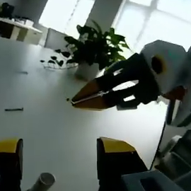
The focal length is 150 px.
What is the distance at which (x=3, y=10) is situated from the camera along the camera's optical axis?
8.667 feet

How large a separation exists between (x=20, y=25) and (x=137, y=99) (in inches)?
130.87

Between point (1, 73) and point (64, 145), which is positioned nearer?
point (64, 145)

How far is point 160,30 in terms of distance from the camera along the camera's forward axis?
218.6 cm

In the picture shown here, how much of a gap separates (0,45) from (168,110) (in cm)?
87.7

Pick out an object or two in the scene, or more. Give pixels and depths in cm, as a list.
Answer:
- loose cotter pin [12, 109]: 32.1 cm

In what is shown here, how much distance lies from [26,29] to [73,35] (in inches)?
42.59

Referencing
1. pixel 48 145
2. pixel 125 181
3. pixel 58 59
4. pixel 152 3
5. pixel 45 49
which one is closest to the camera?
pixel 125 181

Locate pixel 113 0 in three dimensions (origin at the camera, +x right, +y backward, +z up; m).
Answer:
(0.455, -2.497, 1.803)

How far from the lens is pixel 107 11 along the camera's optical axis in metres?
2.592

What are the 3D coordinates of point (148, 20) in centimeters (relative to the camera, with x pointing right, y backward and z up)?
(99.5, -227.9, 123.9)

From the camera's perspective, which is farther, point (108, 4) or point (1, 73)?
point (108, 4)

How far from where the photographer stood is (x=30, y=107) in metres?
0.375

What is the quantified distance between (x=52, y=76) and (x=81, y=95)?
0.493 metres

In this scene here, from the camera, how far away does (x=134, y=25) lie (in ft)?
7.929

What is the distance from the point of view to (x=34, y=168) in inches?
8.75

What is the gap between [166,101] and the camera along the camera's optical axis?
7.278 feet

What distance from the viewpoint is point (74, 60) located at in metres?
0.794
